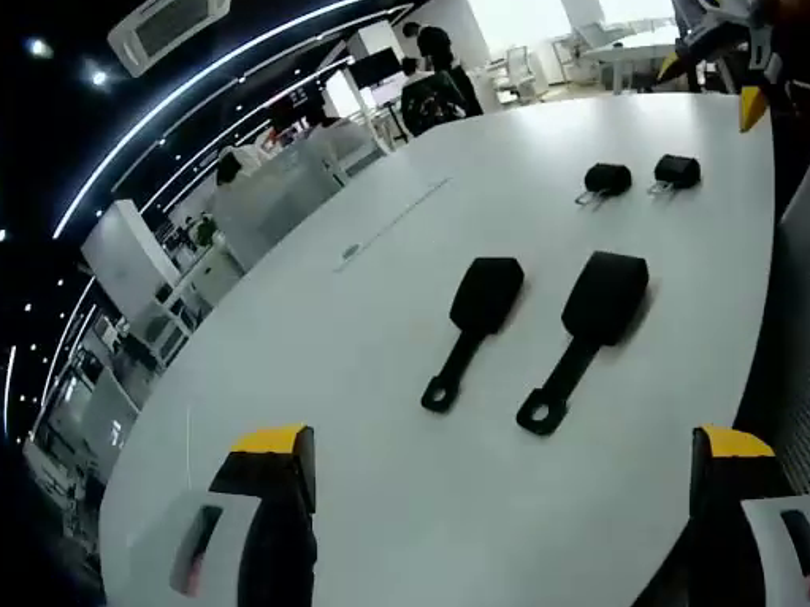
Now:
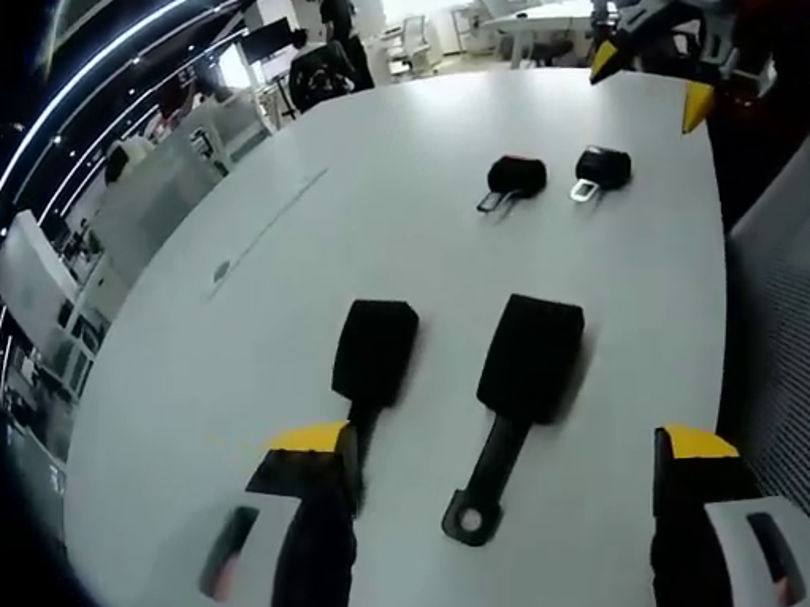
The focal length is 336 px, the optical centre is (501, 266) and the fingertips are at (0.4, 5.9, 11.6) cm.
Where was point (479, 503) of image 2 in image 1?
[550, 400]
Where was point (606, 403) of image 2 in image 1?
[663, 338]
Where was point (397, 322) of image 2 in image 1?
[506, 272]
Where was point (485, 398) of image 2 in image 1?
[567, 323]
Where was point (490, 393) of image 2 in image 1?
[571, 320]
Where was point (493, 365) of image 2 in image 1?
[575, 299]
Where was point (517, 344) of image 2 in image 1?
[595, 286]
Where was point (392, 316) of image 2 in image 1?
[503, 268]
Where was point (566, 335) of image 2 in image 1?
[634, 280]
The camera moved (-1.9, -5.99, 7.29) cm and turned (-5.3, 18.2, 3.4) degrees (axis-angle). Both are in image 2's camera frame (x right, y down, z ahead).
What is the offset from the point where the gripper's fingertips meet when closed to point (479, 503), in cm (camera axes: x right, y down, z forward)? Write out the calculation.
In image 1: (550, 400)
Lens distortion: too large to triangulate
Depth by eye ~ 15.3 cm
Right of the camera ~ -1.2 cm
Down from the camera ~ 13.2 cm
From the fingertips = (right, down, depth) - fingertips = (-1.2, 13.2, 15.3) - (0.4, 5.9, 11.6) = (-1.6, 7.3, 3.7) cm
Between the fingers? no
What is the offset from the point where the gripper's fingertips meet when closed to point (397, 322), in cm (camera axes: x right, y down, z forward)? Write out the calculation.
In image 1: (506, 272)
Lens distortion: small
Without the rotation = (506, 272) rotated by (5.3, -18.2, -3.4) degrees = (395, 243)
Parallax in y = 243 - 322 = -79 px
Pixels from centre = 243 - 266 = -23 px
Depth = (focal length * move down - pixels from centre * move ahead) / parallax = (336 * (-5.99) - (-23) * 7.29) / (-79) = (-2012.64 - (-167.67)) / (-79) = -1844.97 / (-79) = 23.4 cm
Right of the camera ~ -7.5 cm
Down from the camera ~ 4.1 cm
From the fingertips = (right, down, depth) - fingertips = (-7.5, 4.1, 23.4) - (0.4, 5.9, 11.6) = (-7.9, -1.8, 11.8) cm
Between the fingers? no
